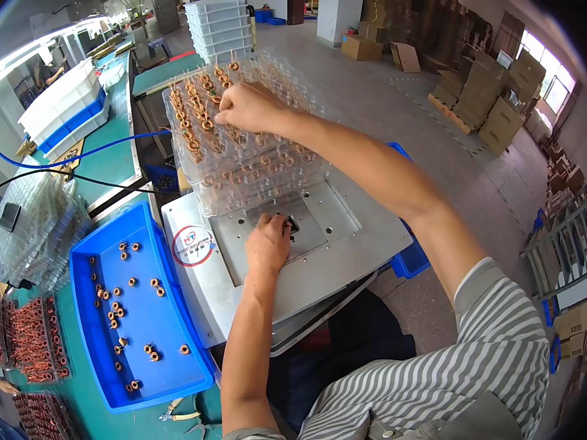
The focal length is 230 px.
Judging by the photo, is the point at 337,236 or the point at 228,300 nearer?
the point at 228,300

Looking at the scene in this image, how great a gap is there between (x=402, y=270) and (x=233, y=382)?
475 millimetres

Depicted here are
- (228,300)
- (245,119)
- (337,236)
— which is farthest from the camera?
(337,236)

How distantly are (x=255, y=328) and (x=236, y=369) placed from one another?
7.9cm

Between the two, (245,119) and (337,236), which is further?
(337,236)

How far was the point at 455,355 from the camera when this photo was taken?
165 millimetres

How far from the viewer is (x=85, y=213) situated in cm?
45.1

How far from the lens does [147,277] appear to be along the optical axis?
434mm

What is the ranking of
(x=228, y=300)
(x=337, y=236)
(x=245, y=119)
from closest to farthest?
(x=245, y=119)
(x=228, y=300)
(x=337, y=236)

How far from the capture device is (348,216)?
19.93 inches

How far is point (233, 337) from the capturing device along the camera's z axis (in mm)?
327

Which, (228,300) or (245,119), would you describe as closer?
(245,119)

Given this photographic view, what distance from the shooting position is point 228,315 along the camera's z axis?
1.252 ft

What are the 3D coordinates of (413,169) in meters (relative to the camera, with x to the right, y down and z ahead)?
(0.150, -0.064, 0.247)

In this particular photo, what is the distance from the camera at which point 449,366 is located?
0.530 ft

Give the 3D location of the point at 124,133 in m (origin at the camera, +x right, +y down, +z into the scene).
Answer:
(-0.670, -0.363, 0.668)

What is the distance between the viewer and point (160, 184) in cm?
140.5

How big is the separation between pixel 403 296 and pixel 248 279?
3.572 feet

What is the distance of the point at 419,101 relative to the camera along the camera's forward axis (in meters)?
2.078

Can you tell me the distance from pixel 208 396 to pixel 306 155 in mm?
533

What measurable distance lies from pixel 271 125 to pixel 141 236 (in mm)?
441

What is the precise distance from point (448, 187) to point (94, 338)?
205.3cm

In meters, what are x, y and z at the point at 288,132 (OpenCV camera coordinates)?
(-0.005, -0.111, 0.271)
